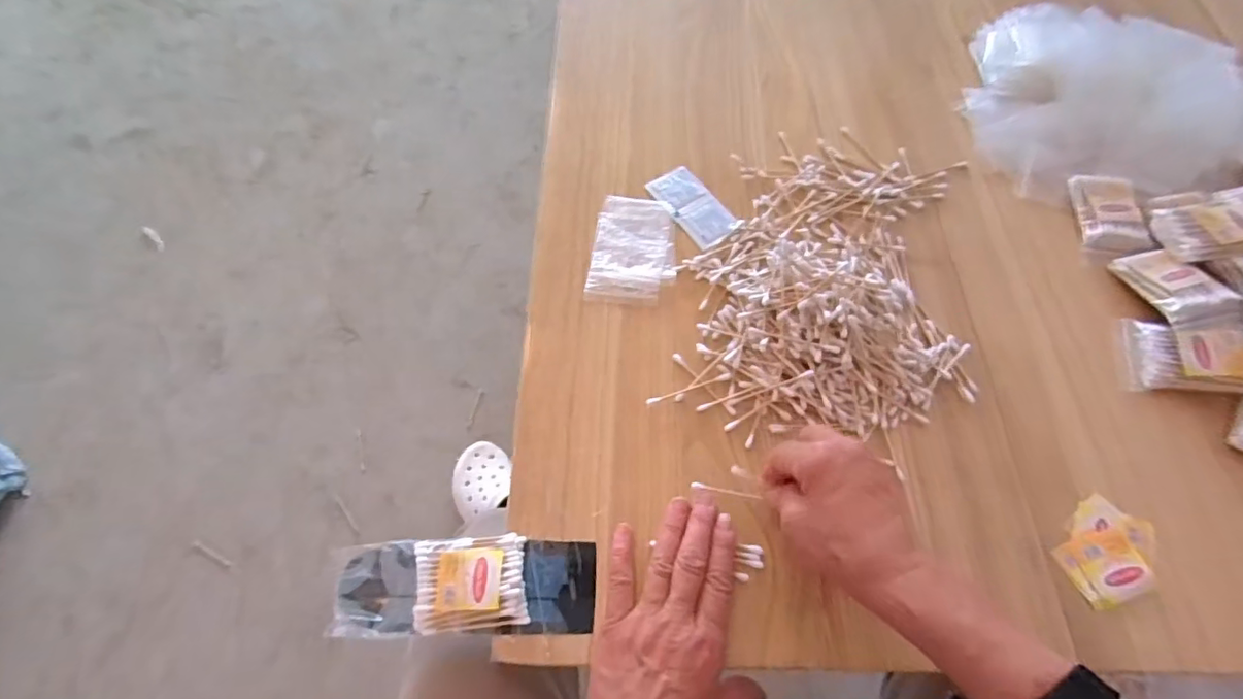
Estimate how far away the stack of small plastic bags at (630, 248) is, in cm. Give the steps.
Endpoints: (629, 197), (629, 301)
Real size ≈ 9.7 cm
Size in pixels = 301 - 197 = 104 px
Focal length ≈ 590 px
Depth = focal length · real size / size in pixels = 590 · 9.7 / 104 = 55.0 cm
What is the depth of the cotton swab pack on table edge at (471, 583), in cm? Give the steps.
Endpoints: (413, 607), (527, 607)
Real size ≈ 8.0 cm
Size in pixels = 527 - 413 = 114 px
Depth = focal length · real size / size in pixels = 590 · 8.0 / 114 = 41.4 cm
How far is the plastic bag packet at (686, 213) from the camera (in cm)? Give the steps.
Endpoints: (663, 174), (722, 239)
Real size ≈ 8.7 cm
Size in pixels = √((722 - 663)² + (239 - 174)²) = 88 px
Depth = focal length · real size / size in pixels = 590 · 8.7 / 88 = 58.3 cm
